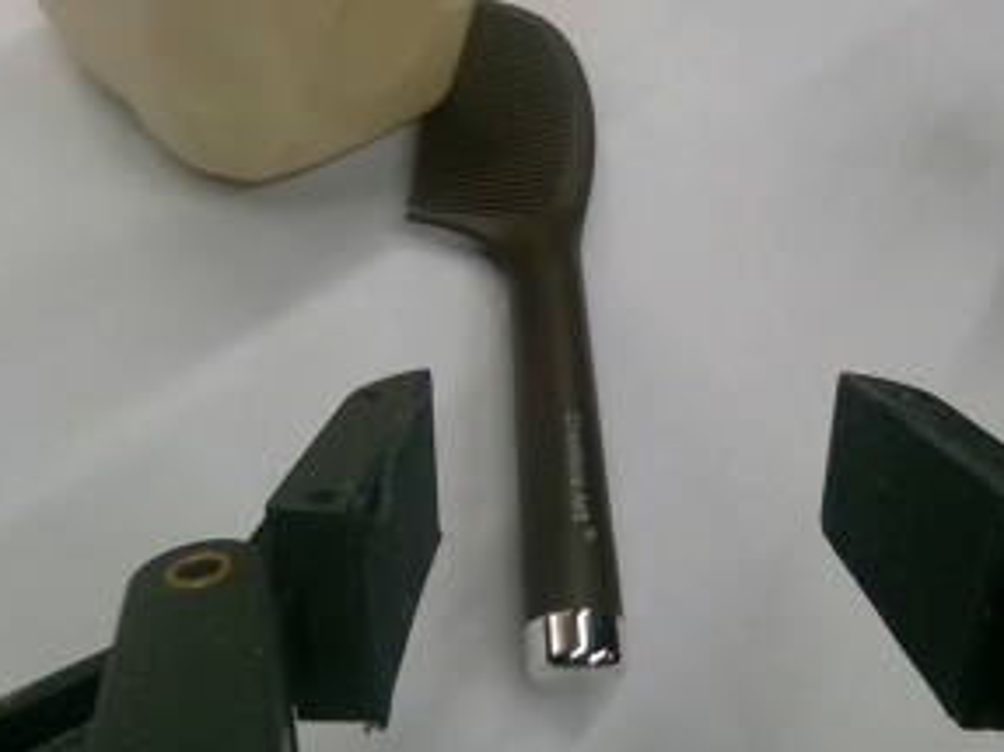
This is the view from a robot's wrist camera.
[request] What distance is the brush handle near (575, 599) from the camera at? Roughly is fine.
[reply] 14 centimetres
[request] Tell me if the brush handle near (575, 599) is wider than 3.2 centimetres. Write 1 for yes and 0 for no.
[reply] 0
